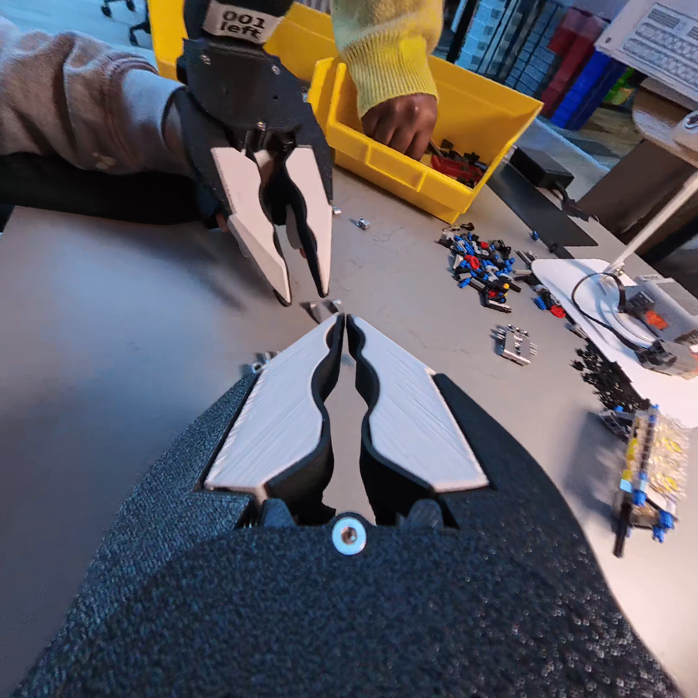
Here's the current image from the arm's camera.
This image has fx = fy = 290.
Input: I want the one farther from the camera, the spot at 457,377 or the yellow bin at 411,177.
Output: That's the yellow bin at 411,177.
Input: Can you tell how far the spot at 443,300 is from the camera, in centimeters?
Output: I'd say 29.4 cm.
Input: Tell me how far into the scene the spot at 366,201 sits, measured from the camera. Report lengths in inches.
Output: The depth is 14.7 in.
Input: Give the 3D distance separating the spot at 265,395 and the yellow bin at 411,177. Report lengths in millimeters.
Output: Around 361 mm, point to point.
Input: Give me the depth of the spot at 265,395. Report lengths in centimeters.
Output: The depth is 8.8 cm.
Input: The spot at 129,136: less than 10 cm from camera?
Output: No.
